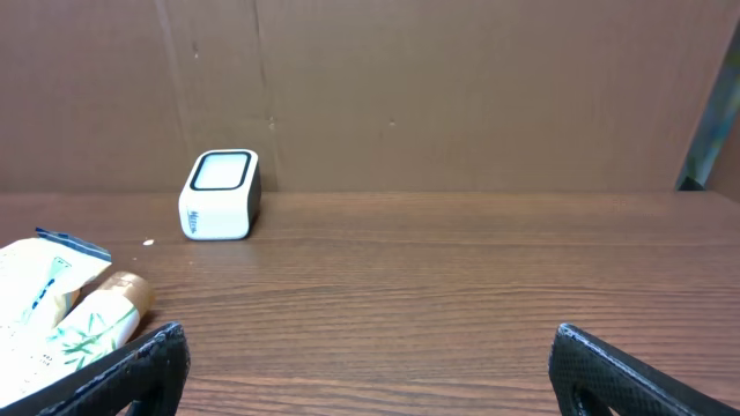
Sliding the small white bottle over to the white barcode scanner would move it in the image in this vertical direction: up.
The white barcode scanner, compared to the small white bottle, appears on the right side in the image.
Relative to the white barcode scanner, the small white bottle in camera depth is closer.
